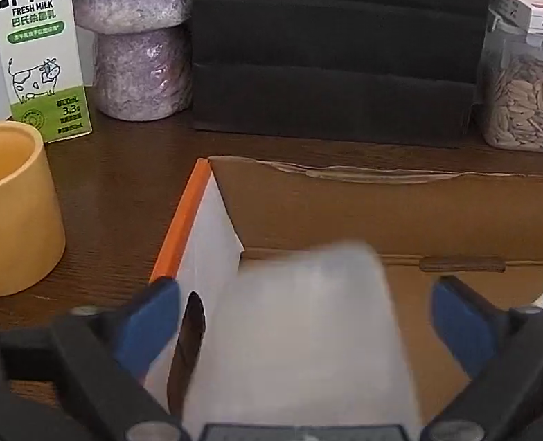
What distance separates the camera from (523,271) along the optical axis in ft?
1.023

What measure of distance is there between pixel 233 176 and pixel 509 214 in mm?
169

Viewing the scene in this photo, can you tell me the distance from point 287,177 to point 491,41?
0.262 meters

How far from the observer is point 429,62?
1.366 ft

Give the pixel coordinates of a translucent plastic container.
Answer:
[309, 333]

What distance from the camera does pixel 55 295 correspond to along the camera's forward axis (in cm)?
29.7

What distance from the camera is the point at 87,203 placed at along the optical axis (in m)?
0.377

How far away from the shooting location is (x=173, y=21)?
0.429 meters

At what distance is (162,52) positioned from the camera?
45.9 centimetres

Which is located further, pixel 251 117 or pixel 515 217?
pixel 251 117

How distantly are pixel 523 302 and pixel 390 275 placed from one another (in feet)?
0.283

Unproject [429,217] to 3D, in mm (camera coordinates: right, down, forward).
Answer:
(94, -1, 301)

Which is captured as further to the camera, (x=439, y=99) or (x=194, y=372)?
(x=439, y=99)

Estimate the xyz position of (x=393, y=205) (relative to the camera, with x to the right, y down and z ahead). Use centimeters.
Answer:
(7.1, -0.8, 29.7)

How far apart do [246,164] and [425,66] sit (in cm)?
22.1

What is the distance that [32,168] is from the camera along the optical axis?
0.911 feet

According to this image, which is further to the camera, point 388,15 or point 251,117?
point 251,117

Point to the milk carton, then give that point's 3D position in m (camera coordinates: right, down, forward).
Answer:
(36, 12), at (-0.202, -0.169, 0.378)

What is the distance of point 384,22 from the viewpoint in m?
0.403
